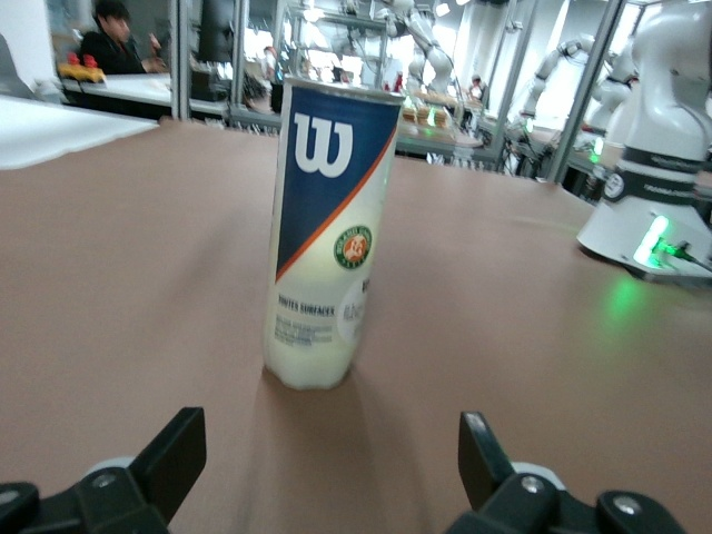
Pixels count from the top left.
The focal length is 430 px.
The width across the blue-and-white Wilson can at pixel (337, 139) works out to 7 cm.
